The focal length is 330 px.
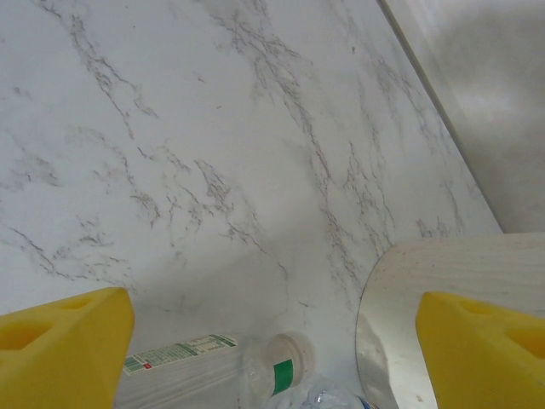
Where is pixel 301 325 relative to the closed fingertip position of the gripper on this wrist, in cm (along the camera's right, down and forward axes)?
(2.8, 8.5, 21.7)

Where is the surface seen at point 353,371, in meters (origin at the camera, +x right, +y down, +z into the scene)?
(0.087, 0.178, 0.349)

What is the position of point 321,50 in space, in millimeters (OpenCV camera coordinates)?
(53, -162, 352)

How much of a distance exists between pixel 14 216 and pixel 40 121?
59 millimetres

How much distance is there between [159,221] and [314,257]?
155mm

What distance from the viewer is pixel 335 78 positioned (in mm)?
363

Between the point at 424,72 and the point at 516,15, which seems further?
the point at 424,72

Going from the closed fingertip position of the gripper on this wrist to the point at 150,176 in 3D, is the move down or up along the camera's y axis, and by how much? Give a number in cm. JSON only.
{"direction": "up", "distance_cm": 4.8}

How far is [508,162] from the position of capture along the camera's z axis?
0.54m

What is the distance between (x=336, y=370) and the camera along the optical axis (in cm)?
33.4

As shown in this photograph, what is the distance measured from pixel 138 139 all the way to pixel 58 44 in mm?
74

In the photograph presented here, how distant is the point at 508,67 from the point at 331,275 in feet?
1.20

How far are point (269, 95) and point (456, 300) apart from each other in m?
0.26

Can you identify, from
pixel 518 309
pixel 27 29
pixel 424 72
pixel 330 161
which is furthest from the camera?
pixel 424 72

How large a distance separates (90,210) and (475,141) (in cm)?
56.4

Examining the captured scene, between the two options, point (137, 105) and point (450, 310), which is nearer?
point (450, 310)

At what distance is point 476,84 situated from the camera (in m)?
0.47

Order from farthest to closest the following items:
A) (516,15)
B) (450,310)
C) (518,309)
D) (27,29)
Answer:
(516,15) > (518,309) > (27,29) > (450,310)

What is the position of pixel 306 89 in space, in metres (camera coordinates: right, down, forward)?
(0.036, -0.115, 0.336)

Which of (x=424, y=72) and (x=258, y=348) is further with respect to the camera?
(x=424, y=72)

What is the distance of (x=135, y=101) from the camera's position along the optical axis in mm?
236

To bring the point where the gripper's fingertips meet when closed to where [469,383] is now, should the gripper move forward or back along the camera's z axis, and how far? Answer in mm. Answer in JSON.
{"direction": "back", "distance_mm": 24}

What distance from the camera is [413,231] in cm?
43.1

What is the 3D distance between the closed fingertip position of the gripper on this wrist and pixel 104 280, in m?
0.17

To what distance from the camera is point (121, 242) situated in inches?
8.83

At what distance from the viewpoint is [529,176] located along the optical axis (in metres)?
0.54

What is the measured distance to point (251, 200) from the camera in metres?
0.29
